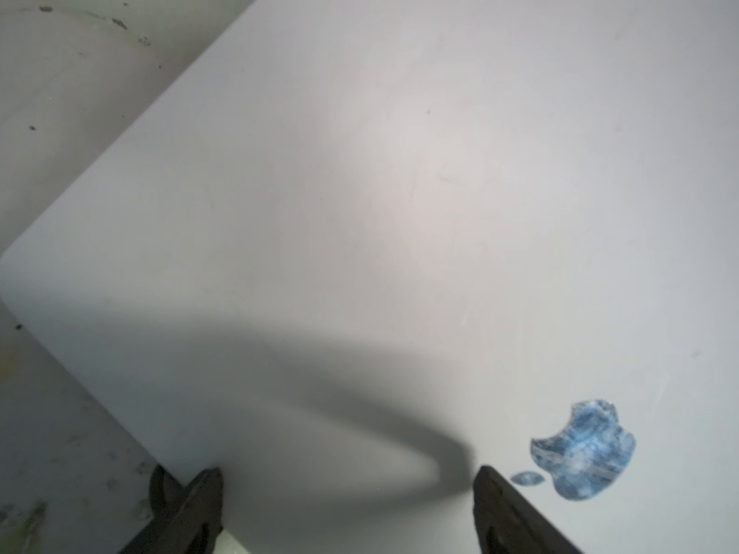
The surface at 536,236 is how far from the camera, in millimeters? roughly 90 mm
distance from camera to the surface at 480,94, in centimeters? roughly 8.5 cm
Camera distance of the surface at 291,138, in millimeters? roughly 85 mm
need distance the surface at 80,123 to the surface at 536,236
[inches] roughly 5.9 in
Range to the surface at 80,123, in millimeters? roughly 102 mm
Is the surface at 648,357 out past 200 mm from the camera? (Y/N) N
